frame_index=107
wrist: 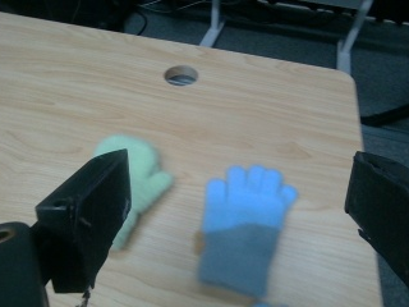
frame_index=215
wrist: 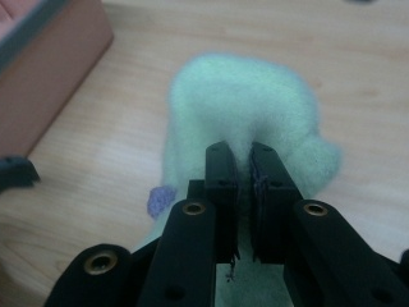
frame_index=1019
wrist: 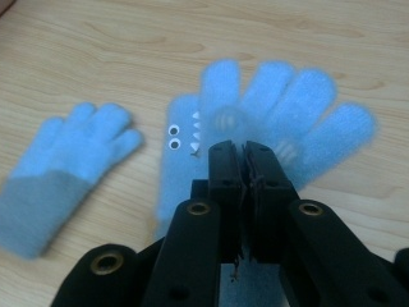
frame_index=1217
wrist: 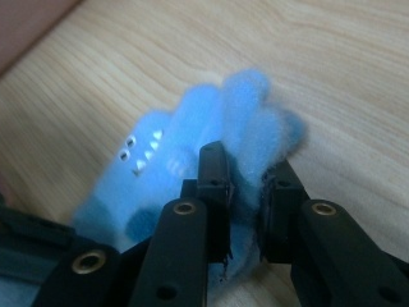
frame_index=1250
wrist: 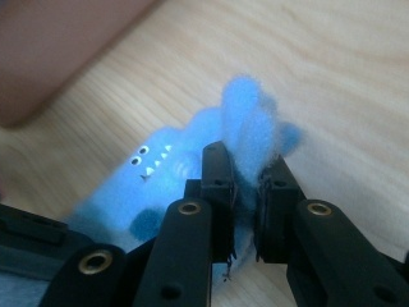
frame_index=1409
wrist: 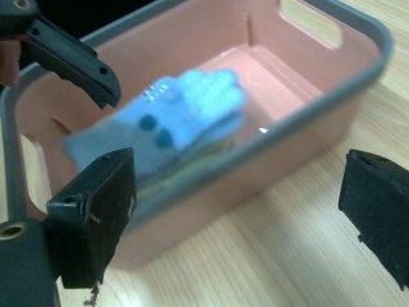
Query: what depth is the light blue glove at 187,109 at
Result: 8.0 in
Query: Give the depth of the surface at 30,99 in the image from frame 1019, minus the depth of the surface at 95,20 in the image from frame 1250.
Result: 1.7 in
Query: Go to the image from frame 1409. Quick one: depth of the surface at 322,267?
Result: 7.6 in
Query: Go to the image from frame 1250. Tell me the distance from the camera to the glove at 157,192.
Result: 4.1 in
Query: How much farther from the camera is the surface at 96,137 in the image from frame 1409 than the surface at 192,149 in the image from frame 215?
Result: 3.7 in
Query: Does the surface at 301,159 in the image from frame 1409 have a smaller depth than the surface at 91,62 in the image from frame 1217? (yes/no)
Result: No
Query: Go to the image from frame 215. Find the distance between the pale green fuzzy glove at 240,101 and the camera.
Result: 3.8 in
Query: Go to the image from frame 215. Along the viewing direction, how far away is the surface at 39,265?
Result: 8.2 in
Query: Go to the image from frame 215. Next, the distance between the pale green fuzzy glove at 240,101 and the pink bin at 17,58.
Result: 8.2 in
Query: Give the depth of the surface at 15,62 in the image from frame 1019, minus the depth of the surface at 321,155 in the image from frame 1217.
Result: 6.7 in
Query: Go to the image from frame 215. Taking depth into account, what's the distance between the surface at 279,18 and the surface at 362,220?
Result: 9.6 in
